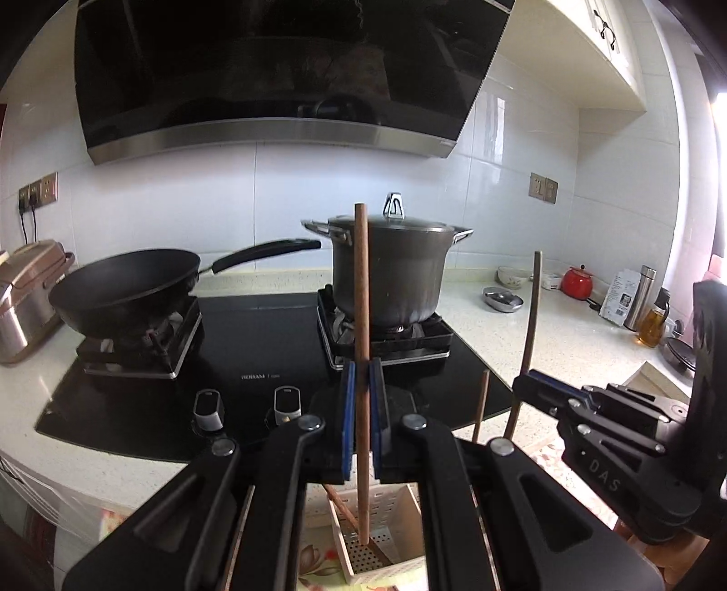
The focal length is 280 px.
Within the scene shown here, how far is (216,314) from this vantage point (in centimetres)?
53.8

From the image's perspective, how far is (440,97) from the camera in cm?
47.6

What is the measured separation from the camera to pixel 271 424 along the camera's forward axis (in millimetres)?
312

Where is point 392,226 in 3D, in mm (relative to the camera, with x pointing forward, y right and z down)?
(358, 39, -95)

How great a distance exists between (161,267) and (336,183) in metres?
0.454

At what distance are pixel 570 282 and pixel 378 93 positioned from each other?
0.921 m

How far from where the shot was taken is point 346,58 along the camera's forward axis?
0.383 meters

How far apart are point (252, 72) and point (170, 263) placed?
1.337 feet

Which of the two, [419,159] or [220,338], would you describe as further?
[419,159]

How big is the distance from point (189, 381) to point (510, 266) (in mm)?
1025

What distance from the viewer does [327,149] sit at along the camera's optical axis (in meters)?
0.616

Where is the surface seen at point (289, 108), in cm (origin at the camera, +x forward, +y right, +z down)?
(45.2, -14.6, -38.0)

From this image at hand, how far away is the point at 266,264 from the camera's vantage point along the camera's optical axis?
27.44 inches

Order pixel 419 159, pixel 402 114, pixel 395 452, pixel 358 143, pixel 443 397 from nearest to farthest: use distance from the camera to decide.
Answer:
pixel 395 452
pixel 443 397
pixel 402 114
pixel 358 143
pixel 419 159

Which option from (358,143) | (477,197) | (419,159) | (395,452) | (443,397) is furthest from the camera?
(477,197)

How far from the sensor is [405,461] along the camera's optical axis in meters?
0.068

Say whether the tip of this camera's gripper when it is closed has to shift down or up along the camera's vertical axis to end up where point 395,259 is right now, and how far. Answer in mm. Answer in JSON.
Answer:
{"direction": "up", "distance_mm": 89}

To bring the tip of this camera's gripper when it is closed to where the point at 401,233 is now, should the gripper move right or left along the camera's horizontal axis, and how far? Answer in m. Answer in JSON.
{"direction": "right", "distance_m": 0.052}

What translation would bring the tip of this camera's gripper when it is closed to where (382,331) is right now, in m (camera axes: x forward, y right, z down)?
(0.312, 0.033, 0.016)

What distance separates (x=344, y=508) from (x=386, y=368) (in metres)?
0.265

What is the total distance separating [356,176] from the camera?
26.16 inches

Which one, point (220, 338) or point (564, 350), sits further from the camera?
point (564, 350)

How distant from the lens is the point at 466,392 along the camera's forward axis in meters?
0.394

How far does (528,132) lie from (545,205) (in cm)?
28.8

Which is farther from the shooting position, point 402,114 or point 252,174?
point 252,174

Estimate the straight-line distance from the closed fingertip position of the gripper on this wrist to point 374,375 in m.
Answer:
0.025

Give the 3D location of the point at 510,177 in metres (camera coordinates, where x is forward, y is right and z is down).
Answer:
(0.781, 0.497, -0.406)
